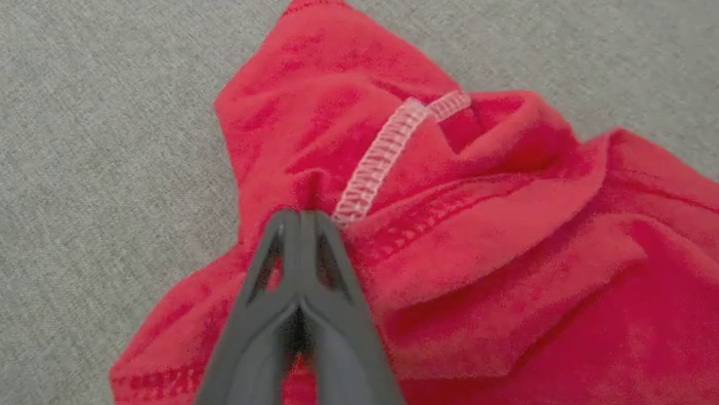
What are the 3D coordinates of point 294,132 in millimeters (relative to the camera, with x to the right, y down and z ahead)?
(-18, -19, 133)

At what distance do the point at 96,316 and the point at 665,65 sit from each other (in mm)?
226

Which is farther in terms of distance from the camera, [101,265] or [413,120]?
[101,265]

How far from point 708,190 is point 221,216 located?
14.2 cm

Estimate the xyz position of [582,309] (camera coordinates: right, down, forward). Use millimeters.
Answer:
(54, 26, 133)

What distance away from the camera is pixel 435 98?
5.78 inches

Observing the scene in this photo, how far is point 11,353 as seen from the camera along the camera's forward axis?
0.505ft

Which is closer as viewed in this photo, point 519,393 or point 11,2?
point 519,393

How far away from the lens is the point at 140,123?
178 mm

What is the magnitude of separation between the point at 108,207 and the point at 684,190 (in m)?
0.175

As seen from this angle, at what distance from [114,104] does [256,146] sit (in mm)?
78

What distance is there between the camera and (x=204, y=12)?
0.197 meters

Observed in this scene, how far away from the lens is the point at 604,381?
13.4 centimetres

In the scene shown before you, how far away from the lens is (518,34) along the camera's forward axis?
0.202 m

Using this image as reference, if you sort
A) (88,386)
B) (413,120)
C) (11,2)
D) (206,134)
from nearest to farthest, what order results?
(413,120) < (88,386) < (206,134) < (11,2)

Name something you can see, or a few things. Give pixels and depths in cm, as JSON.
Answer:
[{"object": "garment", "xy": [569, 308], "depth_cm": 13.0}]

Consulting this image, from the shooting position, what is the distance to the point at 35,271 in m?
0.161

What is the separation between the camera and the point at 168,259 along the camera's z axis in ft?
0.527
